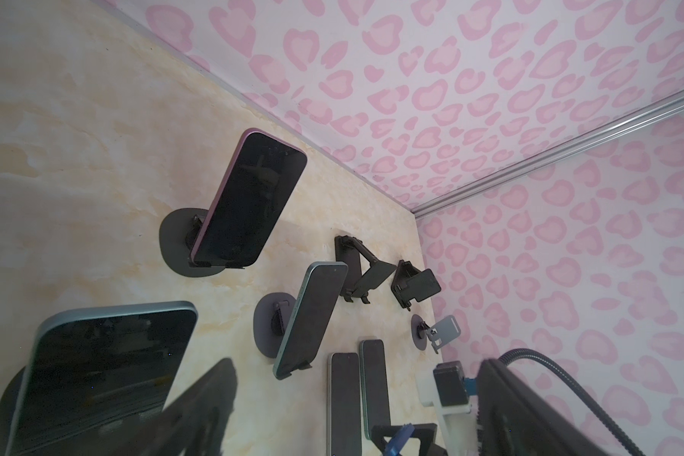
> If a tag for the gripper must sit beside it facing the blue-edged dark phone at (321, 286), should it go on the gripper's left or right side?
Left
> From the camera's view, which side of the blue-edged dark phone, left or right, is nearer to the gripper?
Right
